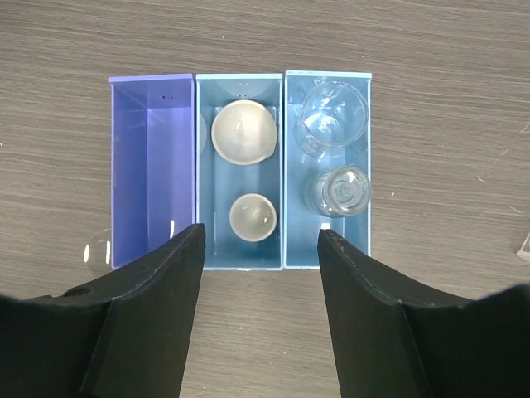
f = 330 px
Compute the depth of the round whitish dish at [243, 128] in camera coordinates. Measure in inches. Leave out the unit.
12.9

Tell me the sideways distance I'd have to cover to line up with the round whitish dish at [243, 128]. Measure in inches.
left by 0.8

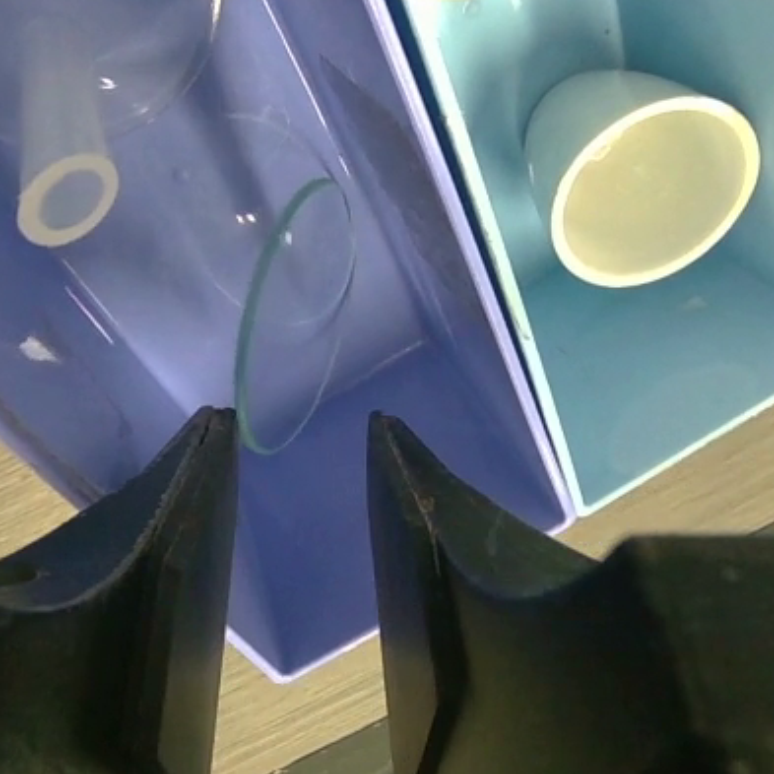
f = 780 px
Compute the depth of the small whitish cup at [645, 164] in camera coordinates. Measure in inches. Leave out the unit.
6.5

Tell me the sideways distance I'd have to cover to line up with the small whitish cup at [645, 164]. Measure in inches.
right by 2.9

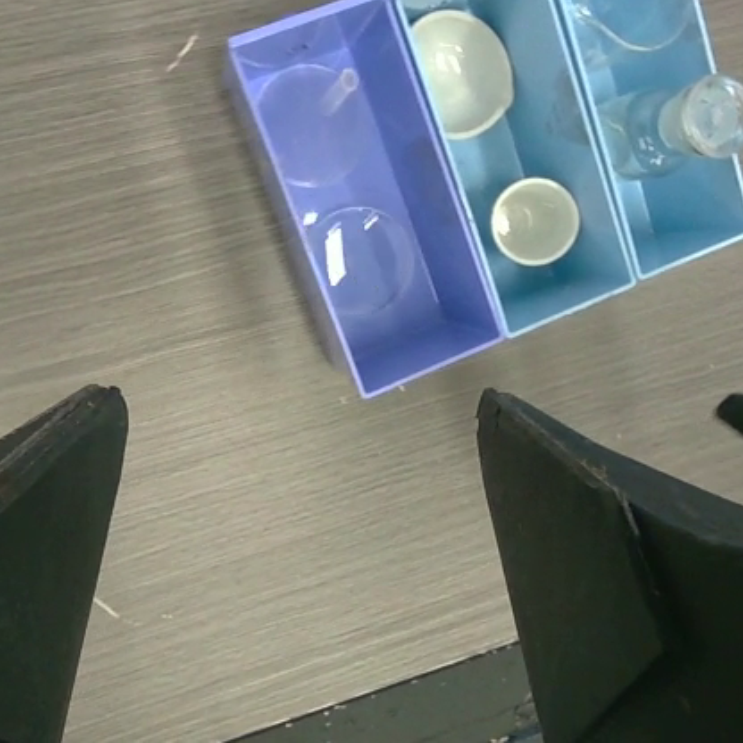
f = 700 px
Compute the depth of the round whitish dish at [463, 56] in camera coordinates. Measure in inches. Leave out the unit.
14.3

Tell me the sideways distance I'd have to cover to line up with the round whitish dish at [463, 56]. Measure in inches.
right by 3.2

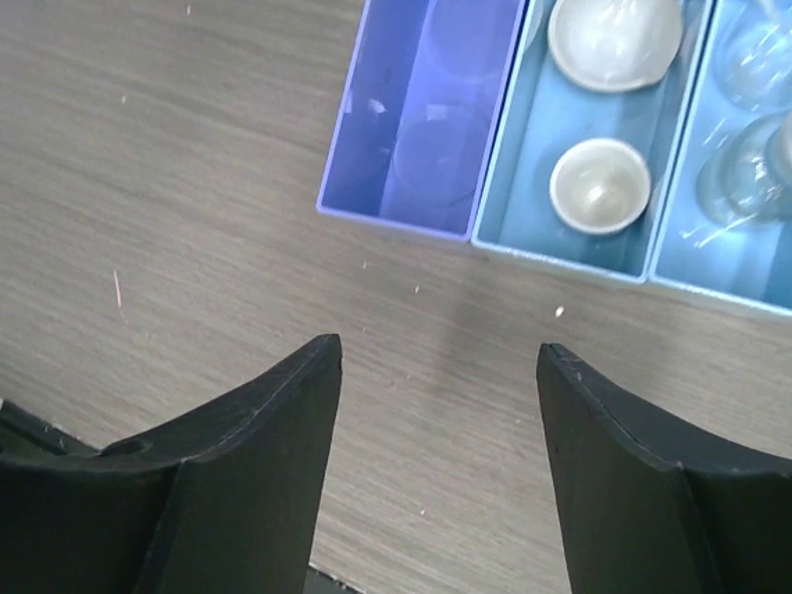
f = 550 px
Compute the depth of the round whitish dish at [616, 21] in camera coordinates. Measure in inches. Leave out the unit.
10.8

Tell me the sideways distance I'd have to cover to line up with the round whitish dish at [616, 21]. Measure in inches.
right by 3.5

